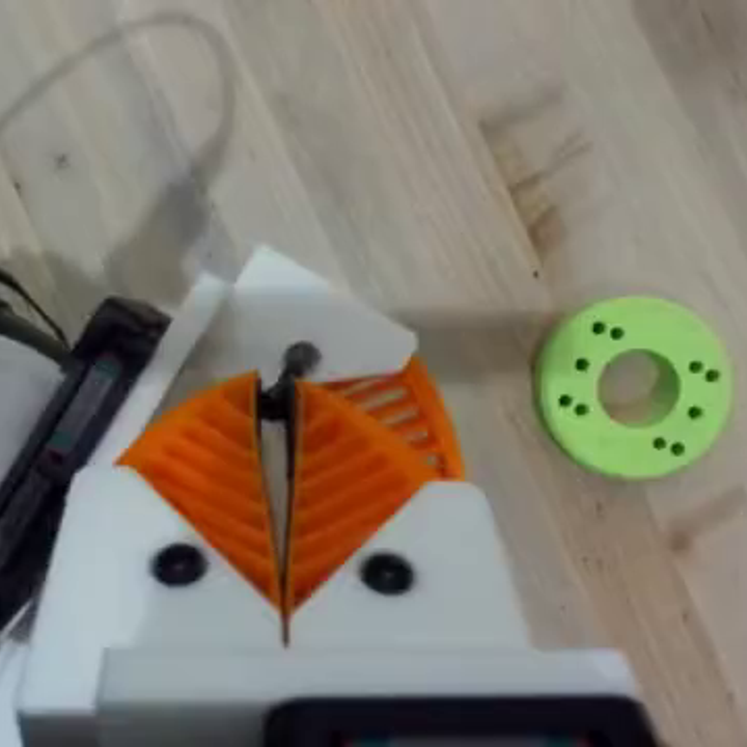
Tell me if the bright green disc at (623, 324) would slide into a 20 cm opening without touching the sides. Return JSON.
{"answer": true}
